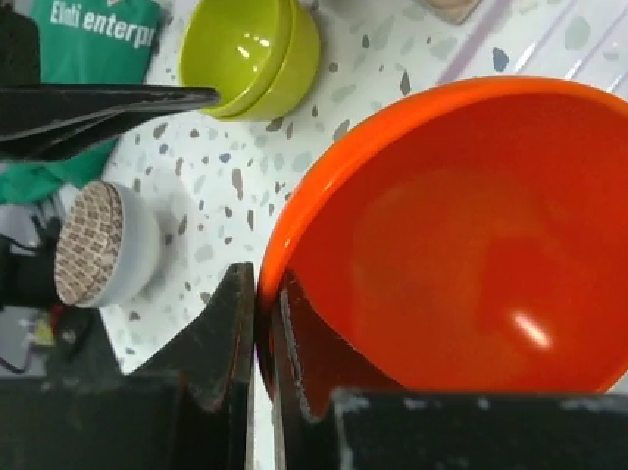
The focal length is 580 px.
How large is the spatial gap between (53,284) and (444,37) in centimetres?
50.8

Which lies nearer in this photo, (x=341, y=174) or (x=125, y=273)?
(x=341, y=174)

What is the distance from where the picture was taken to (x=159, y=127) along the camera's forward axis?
1.962ft

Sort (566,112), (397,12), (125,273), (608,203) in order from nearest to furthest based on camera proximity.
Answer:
(566,112), (608,203), (397,12), (125,273)

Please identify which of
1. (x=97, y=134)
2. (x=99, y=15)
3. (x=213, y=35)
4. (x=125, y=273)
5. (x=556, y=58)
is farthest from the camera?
(x=99, y=15)

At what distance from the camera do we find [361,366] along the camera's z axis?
0.281 ft

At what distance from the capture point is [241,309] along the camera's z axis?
0.358 ft

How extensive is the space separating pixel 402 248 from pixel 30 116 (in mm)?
127

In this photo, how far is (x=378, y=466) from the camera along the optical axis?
3.2cm

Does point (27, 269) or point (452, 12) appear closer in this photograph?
point (452, 12)

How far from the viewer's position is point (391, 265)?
0.615 feet

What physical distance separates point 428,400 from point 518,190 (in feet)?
0.512

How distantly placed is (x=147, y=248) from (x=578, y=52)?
0.367m

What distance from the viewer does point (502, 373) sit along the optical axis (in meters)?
0.193

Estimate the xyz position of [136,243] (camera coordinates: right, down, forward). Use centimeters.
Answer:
(-15.5, 0.7, 49.4)

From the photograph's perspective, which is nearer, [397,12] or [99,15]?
[397,12]

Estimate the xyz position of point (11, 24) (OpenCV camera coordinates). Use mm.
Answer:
(-119, -83, 214)

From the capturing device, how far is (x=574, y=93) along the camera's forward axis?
138 millimetres

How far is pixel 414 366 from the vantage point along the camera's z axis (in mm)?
193

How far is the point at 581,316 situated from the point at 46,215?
0.737 meters

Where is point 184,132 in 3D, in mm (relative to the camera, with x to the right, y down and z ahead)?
(-129, -101, 562)

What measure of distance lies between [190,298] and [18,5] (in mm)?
509

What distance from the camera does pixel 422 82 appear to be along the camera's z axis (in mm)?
374
